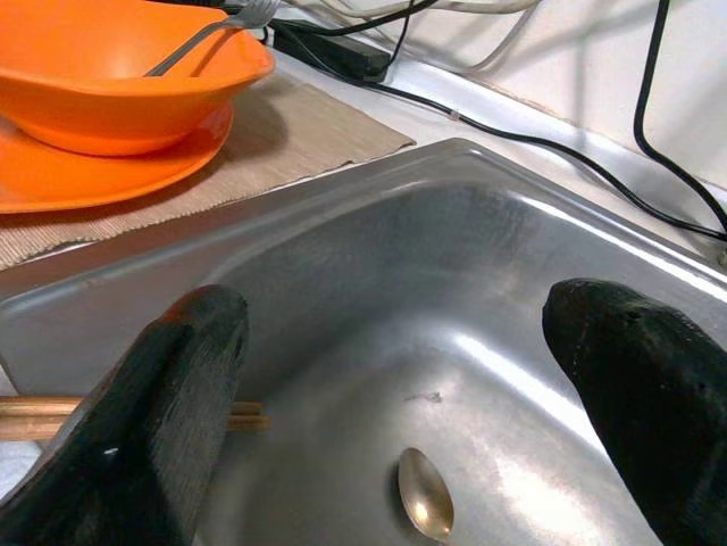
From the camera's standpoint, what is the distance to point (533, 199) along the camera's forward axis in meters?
0.39

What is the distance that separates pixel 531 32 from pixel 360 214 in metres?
0.28

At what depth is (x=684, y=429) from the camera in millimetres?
65

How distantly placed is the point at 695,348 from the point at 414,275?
35.7 centimetres

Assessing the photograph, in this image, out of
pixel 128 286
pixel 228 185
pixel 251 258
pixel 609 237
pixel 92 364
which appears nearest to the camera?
pixel 92 364

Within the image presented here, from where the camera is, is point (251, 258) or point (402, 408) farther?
point (402, 408)

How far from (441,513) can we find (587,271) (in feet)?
0.75

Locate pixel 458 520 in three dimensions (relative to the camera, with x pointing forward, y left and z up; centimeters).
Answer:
(34.8, -7.1, -19.4)

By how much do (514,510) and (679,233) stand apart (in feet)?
0.92

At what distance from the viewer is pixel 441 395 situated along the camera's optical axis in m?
0.43

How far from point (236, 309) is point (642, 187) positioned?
1.469ft

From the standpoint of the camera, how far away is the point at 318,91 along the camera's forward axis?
46.4 cm

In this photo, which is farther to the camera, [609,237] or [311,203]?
[609,237]

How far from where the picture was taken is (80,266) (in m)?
0.20

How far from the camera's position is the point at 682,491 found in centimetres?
6.6

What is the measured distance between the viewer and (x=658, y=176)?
16.54 inches

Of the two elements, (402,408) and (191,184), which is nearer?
(191,184)

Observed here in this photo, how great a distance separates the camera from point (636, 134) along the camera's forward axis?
0.35 m

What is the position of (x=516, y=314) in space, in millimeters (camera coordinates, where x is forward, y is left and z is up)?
(437, -145, -45)

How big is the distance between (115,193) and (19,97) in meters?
0.05

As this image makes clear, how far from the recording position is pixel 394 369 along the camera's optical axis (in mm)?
438

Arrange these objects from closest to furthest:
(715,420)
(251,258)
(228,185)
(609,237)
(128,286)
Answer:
(715,420) < (128,286) < (251,258) < (228,185) < (609,237)

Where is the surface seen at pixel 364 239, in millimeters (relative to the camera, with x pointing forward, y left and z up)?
(340, 1, 21)
